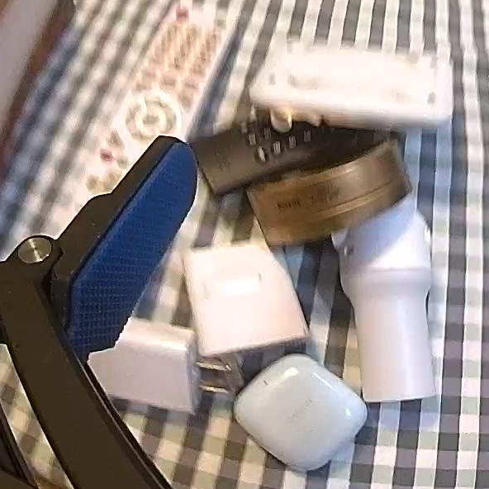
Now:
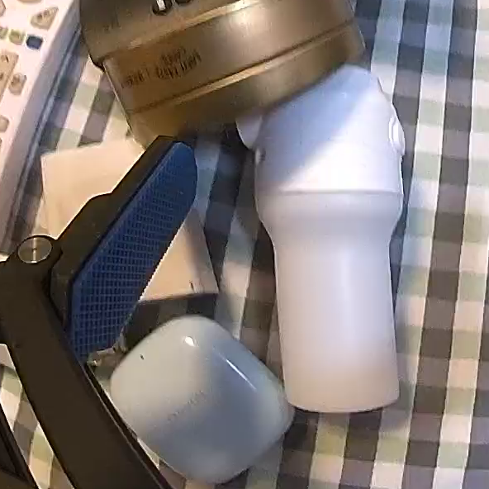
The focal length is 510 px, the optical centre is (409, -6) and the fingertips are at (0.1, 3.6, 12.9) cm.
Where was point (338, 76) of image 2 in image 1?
[395, 204]
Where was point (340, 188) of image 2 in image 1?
[399, 266]
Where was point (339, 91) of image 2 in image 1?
[396, 212]
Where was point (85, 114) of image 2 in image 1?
[196, 226]
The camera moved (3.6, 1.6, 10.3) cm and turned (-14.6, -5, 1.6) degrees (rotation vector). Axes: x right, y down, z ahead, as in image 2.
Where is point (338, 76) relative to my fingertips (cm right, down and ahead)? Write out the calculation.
Match in image 1: (395, 204)
Lens distortion: large, but it has little effect on this depth
With the camera's turn undone = (395, 204) rotated by (14.6, 5, -1.6) degrees = (443, 64)
Shift in x = 443 - 338 = 105 px
Pixels from centre = 443 - 409 = 34 px
Depth = (focal length · move right - pixels from centre · move ahead) / shift = (510 · 3.6 - 34 · 10.3) / 105 = (1836 - 350.2) / 105 = 1485.8 / 105 = 14.2 cm
Right of the camera = (x - centre x) · depth / focal length = (338 - 409) · 14.2 / 510 = -2.0 cm
Down from the camera = (y - centre y) · depth / focal length = (76 - (-6)) · 14.2 / 510 = 2.3 cm
From the fingertips = (right, down, depth) - fingertips = (-2.0, 2.3, 14.2) - (0.1, 3.6, 12.9) = (-2.1, -1.3, 1.3) cm
Would the fingertips close on that exact spot? no
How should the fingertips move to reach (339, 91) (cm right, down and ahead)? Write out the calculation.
Match in image 1: (396, 212)
Lens distortion: large, but it has little effect on this depth
With the camera's turn undone = (396, 212) rotated by (14.6, 5, -1.6) degrees = (444, 70)
Shift in x = 444 - 339 = 105 px
Pixels from centre = 444 - 409 = 35 px
Depth = (focal length · move right - pixels from centre · move ahead) / shift = (510 · 3.6 - 35 · 10.3) / 105 = (1836 - 360.5) / 105 = 1475.5 / 105 = 14.1 cm
Right of the camera = (x - centre x) · depth / focal length = (339 - 409) · 14.1 / 510 = -1.9 cm
Down from the camera = (y - centre y) · depth / focal length = (91 - (-6)) · 14.1 / 510 = 2.7 cm
From the fingertips = (right, down, depth) - fingertips = (-1.9, 2.7, 14.1) - (0.1, 3.6, 12.9) = (-2.0, -0.9, 1.2) cm
Would the fingertips close on that exact spot? maybe
